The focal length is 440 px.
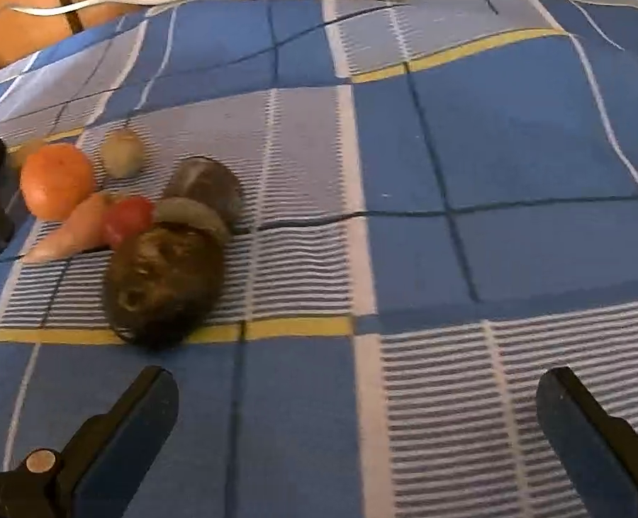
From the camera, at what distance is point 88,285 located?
168 mm

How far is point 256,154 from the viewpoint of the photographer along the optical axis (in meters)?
0.202

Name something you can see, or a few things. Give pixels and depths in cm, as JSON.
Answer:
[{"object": "blue checked cloth", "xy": [507, 169], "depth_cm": 17.0}, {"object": "red fruit", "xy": [127, 220], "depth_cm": 16.2}, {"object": "large brown fruit", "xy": [164, 283], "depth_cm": 13.2}]

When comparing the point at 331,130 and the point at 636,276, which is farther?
the point at 331,130

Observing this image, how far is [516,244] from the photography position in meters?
0.147

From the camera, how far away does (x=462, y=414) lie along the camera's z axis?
113 mm

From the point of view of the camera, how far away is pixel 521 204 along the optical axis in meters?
0.158

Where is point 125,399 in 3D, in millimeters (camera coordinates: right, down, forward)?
(-44, 32, 88)

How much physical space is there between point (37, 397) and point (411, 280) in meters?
0.147

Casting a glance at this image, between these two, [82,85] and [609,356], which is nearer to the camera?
[609,356]

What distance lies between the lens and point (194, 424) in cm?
12.4

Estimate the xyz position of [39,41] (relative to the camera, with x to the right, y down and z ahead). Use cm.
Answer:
(-35.0, -25.8, 40.4)

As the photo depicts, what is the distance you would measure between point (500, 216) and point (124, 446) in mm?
146

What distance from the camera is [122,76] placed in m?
0.292

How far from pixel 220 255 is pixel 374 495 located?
9.3 centimetres

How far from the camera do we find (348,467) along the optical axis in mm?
109

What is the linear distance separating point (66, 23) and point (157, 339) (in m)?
0.468
